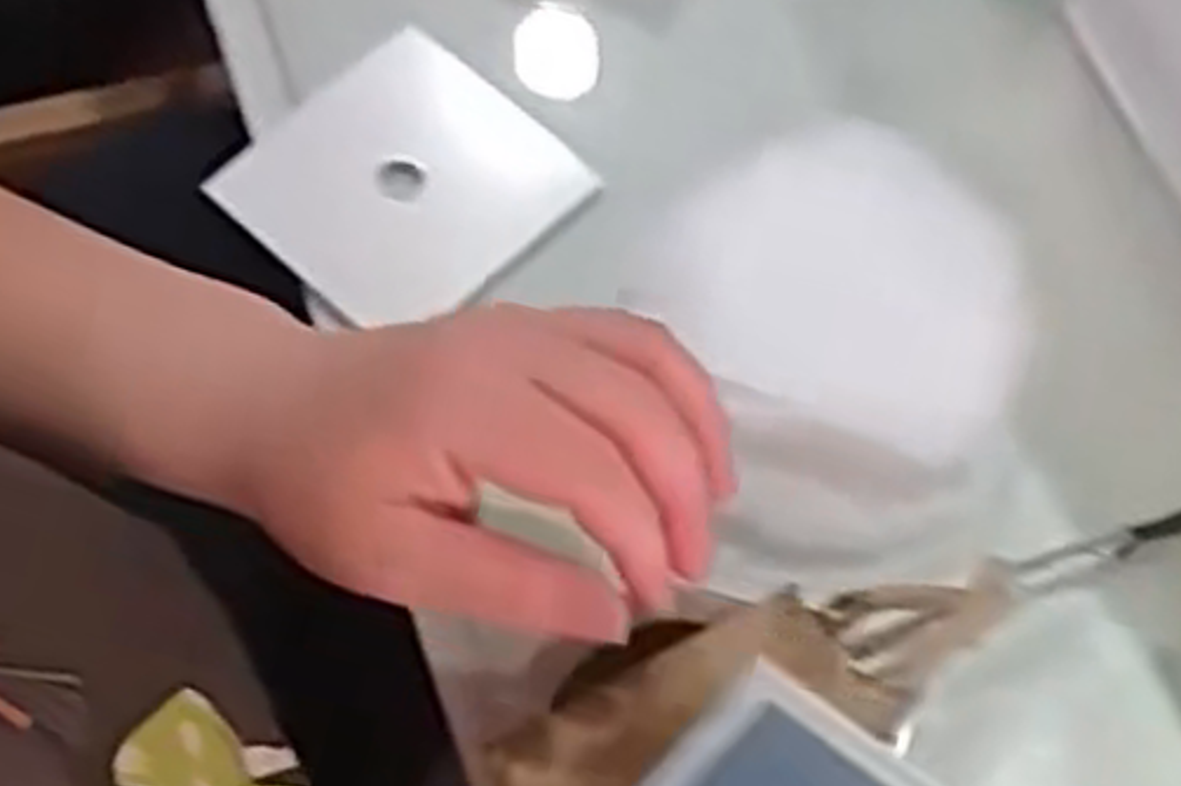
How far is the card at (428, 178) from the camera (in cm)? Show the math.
Edges: (314, 304), (532, 116)
True span ≈ 10.1 cm
Span in the image = √((532 − 314)² + (304 − 116)²) = 288 px
Focal length ≈ 1680 px
Distance from the camera = focal length × true span / span in the image = 1680 × 10.1 / 288 = 58.9 cm
